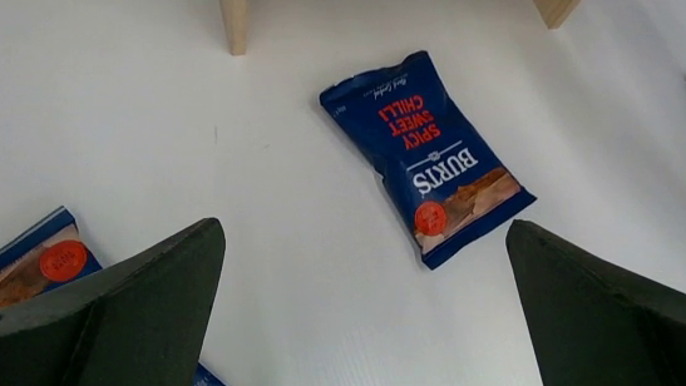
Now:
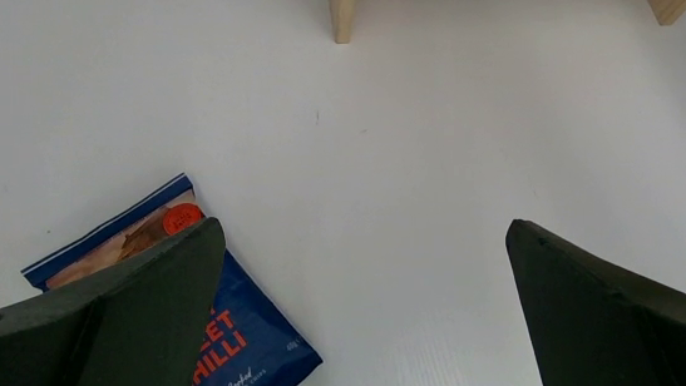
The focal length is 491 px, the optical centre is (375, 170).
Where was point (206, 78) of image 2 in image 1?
[85, 98]
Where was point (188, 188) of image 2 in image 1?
[70, 223]
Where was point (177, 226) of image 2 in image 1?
[57, 267]
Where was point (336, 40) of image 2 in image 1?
[232, 52]
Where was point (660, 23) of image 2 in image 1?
[548, 26]
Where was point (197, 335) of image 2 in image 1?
on the gripper
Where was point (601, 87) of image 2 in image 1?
[499, 89]
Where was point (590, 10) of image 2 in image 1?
[484, 15]
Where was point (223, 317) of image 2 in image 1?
hidden
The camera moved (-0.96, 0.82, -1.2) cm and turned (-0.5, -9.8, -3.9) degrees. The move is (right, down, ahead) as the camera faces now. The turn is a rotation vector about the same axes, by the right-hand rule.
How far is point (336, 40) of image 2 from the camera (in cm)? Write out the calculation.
Match in image 1: (232, 52)
Lens distortion: small
Corrected for the turn = (232, 52) rotated by (0.5, 9.8, 3.9) degrees = (327, 45)
Disparity in x = 327 - 336 = -9 px, too small to triangulate
Estimated depth ≈ 50.6 cm
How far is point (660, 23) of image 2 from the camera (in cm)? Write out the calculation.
Match in image 1: (548, 26)
Lens distortion: small
Corrected for the turn = (548, 26) rotated by (0.5, 9.8, 3.9) degrees = (661, 25)
Disparity in y = 25 - 23 = 2 px, too small to triangulate
Estimated depth ≈ 57.2 cm
